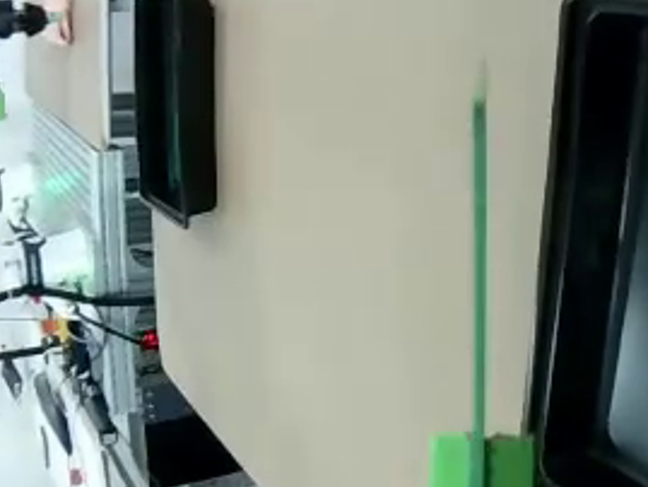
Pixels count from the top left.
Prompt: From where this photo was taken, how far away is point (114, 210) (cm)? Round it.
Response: 180cm

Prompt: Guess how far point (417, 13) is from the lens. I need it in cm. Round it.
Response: 40cm

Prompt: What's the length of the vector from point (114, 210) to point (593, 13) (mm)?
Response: 1621mm

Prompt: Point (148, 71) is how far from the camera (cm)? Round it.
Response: 74cm

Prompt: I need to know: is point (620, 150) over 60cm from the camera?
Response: Nope

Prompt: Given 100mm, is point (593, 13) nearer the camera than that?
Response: Nope

